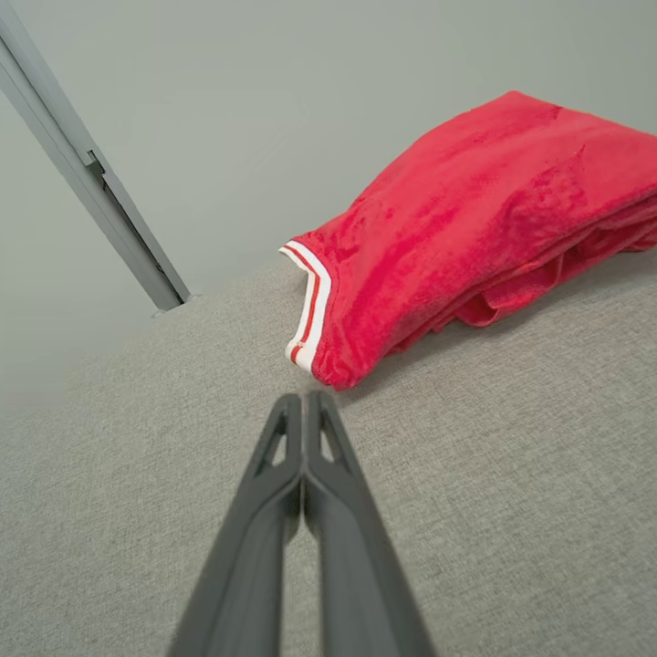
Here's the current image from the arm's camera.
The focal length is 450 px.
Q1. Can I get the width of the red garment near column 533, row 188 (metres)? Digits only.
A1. 0.20

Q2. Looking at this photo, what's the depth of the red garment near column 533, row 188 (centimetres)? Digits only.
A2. 22

